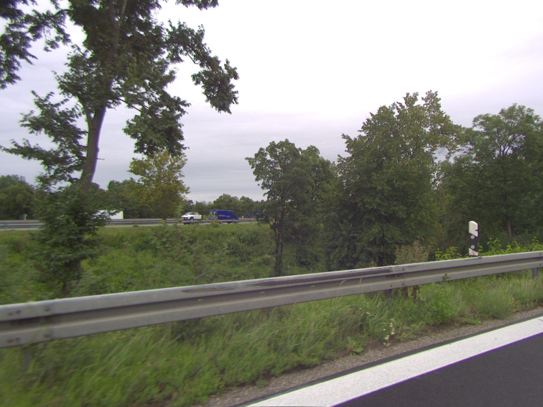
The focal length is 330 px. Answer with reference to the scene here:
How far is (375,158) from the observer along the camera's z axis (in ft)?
68.1

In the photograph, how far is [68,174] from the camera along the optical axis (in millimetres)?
9157

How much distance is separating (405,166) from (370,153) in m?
2.15

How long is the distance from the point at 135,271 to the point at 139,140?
25.2m

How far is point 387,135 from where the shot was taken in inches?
808

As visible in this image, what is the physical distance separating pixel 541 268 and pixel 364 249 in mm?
12605

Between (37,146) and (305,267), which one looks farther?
(305,267)

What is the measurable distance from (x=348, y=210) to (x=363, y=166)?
2840 millimetres

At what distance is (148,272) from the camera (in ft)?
104

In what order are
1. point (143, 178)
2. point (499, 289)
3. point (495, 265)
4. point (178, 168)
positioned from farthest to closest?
point (178, 168) → point (143, 178) → point (495, 265) → point (499, 289)

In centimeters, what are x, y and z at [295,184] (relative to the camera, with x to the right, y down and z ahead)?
(241, -181, 3329)

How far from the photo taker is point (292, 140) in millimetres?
35671

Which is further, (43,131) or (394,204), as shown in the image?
(394,204)

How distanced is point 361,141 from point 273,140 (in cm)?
1519

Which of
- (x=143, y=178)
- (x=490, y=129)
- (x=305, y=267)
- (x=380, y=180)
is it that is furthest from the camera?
(x=305, y=267)

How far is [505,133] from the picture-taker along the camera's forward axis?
29.0 meters

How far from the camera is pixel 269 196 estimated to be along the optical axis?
3315 cm

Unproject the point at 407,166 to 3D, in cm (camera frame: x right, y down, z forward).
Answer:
(789, -208, 1898)

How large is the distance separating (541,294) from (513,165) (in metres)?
31.0

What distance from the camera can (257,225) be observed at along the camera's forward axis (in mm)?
52210

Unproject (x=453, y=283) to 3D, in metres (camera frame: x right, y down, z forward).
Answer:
(3.22, 1.36, 5.73)

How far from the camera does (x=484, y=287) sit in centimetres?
460

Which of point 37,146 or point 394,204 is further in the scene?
point 394,204
